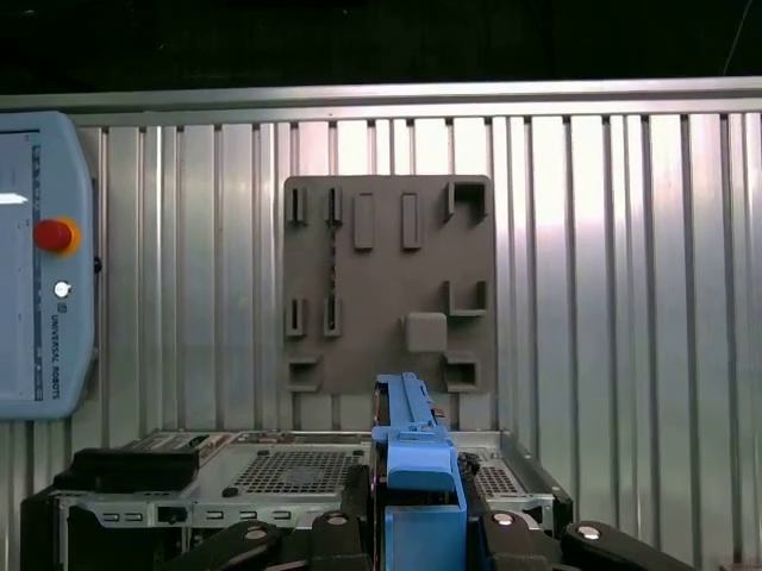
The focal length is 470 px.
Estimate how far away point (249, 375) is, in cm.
47.5
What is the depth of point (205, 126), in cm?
48.2
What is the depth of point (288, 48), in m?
1.30
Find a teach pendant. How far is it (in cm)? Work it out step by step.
Pixel: (43, 262)
Edges: (47, 112), (47, 419)
Size in pixels = 419 - 112 = 307 px
Actual size ≈ 29.1 cm
Depth = focal length * actual size / size in pixels = 470 * 29.1 / 307 = 44.6 cm
